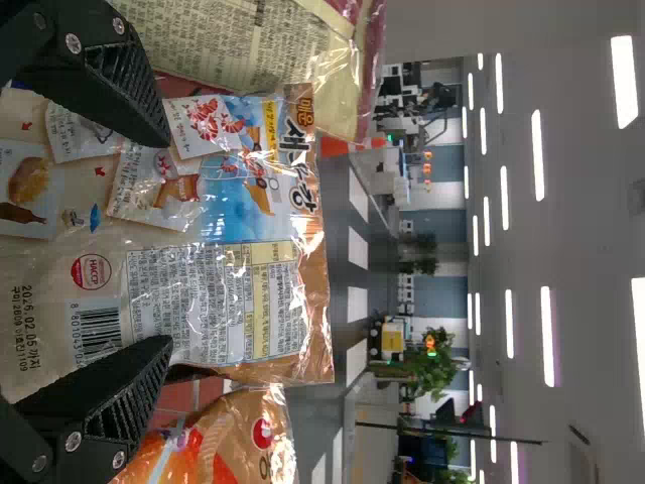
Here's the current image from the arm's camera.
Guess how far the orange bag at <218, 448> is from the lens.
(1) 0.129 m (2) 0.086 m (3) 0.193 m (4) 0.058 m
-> (3) 0.193 m
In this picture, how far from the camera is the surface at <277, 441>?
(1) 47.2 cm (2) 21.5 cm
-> (2) 21.5 cm
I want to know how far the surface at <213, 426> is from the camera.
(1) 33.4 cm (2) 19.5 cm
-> (2) 19.5 cm
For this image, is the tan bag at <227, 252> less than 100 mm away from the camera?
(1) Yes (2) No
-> (2) No
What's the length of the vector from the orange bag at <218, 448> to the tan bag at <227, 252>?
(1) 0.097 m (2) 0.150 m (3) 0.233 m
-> (1) 0.097 m
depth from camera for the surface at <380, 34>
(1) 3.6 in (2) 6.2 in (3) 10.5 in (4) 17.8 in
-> (3) 10.5 in
